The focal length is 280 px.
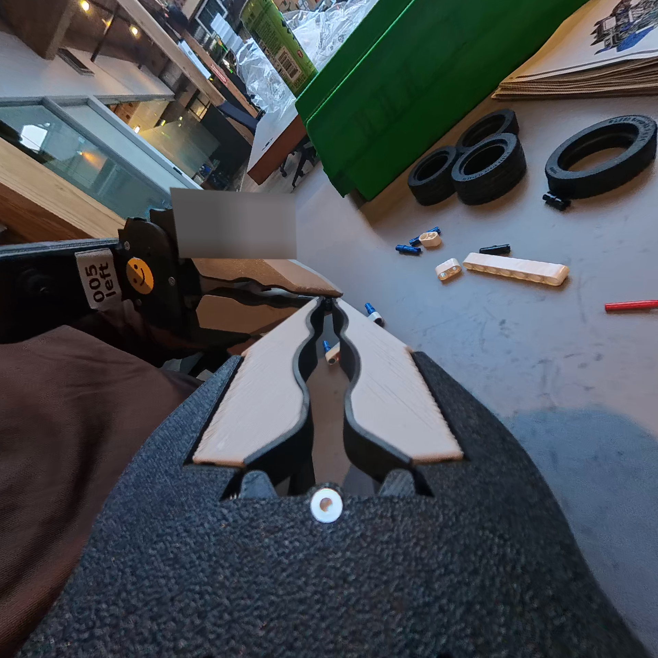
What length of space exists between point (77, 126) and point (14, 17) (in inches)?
58.12

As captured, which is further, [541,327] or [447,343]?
[447,343]

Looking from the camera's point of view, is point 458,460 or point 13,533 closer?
point 458,460

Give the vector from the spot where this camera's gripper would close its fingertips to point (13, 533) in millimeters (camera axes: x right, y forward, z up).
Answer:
(-217, 37, -155)

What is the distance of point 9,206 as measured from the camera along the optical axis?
560 millimetres

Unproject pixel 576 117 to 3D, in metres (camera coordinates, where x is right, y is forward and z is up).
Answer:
(0.163, 0.182, 0.140)

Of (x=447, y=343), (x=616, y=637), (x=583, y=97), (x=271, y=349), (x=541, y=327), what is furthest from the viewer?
(x=583, y=97)

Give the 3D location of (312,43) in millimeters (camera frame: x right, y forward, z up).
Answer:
(-36, 580, 600)

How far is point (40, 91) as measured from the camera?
10.024 ft

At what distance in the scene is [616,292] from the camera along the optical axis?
0.12 m

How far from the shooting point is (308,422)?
0.08m

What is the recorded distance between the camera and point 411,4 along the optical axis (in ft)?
0.68

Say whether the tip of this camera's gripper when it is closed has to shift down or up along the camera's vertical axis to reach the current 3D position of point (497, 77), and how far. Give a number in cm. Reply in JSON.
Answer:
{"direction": "up", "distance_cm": 21.7}

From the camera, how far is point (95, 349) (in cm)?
29.3

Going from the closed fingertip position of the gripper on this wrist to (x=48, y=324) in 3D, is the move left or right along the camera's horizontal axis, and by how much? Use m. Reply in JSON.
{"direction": "left", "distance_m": 0.149}

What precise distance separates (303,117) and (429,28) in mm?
236

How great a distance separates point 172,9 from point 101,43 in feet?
4.30

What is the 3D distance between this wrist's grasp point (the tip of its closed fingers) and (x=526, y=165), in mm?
173

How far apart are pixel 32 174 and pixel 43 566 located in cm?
80.7

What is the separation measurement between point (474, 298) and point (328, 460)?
0.14m

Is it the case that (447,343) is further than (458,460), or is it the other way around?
(447,343)

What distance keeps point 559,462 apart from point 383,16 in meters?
0.51

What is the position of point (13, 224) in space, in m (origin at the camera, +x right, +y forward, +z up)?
(-0.658, 0.575, 0.218)

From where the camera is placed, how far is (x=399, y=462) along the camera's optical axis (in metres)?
0.06

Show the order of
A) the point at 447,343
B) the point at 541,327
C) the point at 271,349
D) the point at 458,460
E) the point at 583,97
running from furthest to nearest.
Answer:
the point at 583,97
the point at 447,343
the point at 541,327
the point at 271,349
the point at 458,460

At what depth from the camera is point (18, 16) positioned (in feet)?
10.72

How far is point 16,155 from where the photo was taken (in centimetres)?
61.4
